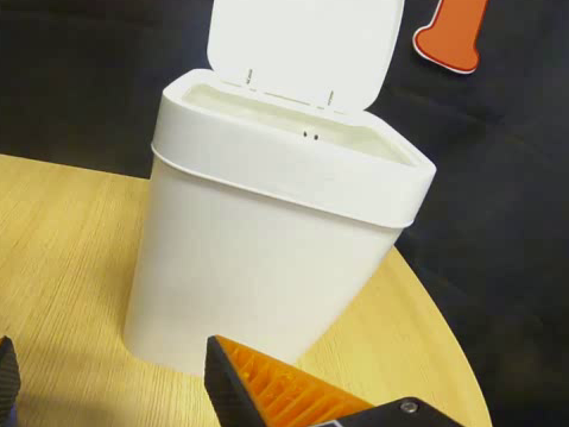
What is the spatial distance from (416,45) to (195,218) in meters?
0.522

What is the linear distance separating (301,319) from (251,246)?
0.092 m

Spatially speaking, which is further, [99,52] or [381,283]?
[381,283]

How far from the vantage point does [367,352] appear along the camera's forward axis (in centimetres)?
47.0

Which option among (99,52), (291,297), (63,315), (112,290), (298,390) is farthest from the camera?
(99,52)

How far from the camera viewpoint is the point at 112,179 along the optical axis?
60.9 centimetres

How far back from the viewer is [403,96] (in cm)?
62.4

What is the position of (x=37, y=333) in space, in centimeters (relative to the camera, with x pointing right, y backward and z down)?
(-23.6, -31.2, 14.9)

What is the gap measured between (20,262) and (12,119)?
0.322 metres

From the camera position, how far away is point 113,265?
1.458 ft

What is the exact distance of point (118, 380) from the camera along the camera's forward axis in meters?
0.313

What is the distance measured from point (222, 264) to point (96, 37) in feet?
1.396

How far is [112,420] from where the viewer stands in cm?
27.4

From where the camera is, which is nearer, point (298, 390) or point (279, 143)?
point (298, 390)

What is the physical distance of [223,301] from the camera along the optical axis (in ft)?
0.976

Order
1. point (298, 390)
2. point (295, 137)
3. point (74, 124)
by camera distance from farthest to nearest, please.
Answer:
point (74, 124) → point (295, 137) → point (298, 390)

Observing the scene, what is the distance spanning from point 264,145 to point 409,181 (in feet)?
0.344

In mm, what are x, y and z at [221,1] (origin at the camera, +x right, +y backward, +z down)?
(-42, -334, -242)

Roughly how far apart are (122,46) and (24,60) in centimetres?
16.4

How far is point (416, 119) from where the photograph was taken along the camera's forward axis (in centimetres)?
66.3

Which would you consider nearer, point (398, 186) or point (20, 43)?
point (398, 186)

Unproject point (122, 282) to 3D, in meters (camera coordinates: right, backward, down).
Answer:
(-0.191, -0.427, 0.099)

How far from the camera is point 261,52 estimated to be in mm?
368
